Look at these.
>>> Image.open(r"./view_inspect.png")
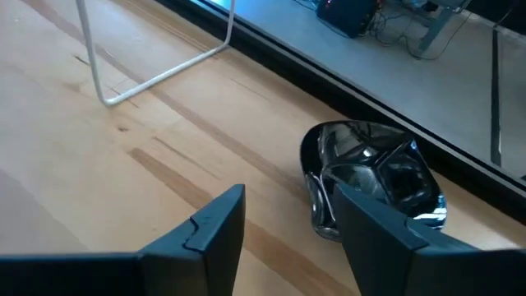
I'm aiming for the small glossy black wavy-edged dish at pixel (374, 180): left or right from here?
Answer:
right
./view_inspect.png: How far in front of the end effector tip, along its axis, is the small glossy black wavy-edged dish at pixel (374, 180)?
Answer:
roughly 5.1 centimetres
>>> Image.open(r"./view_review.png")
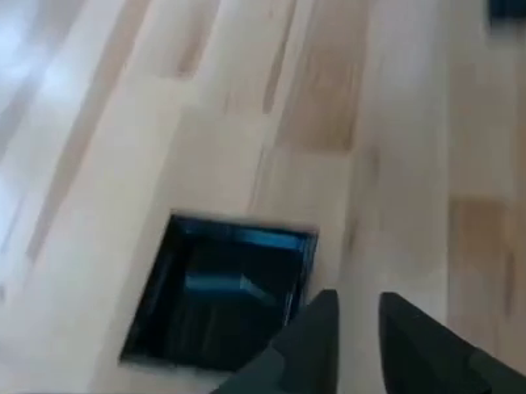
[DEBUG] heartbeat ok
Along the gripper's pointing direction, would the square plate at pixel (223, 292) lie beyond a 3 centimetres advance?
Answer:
yes
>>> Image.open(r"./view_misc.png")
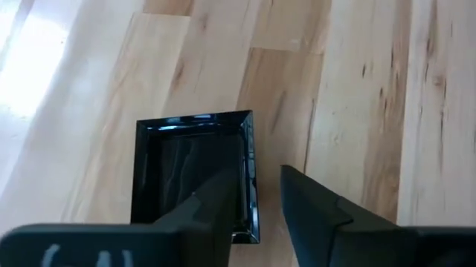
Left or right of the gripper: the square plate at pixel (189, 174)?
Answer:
left
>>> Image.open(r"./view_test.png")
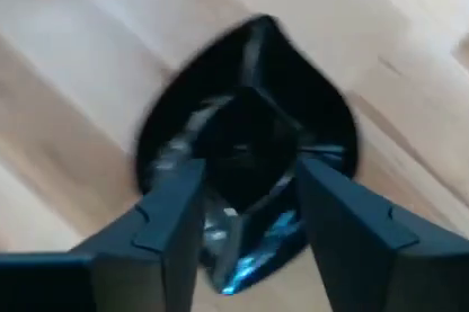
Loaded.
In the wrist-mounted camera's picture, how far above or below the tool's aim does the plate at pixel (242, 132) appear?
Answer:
up 0.4 centimetres
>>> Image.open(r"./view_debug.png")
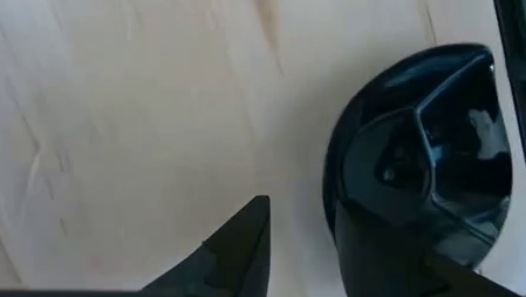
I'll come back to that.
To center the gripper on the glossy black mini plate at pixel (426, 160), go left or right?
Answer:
right
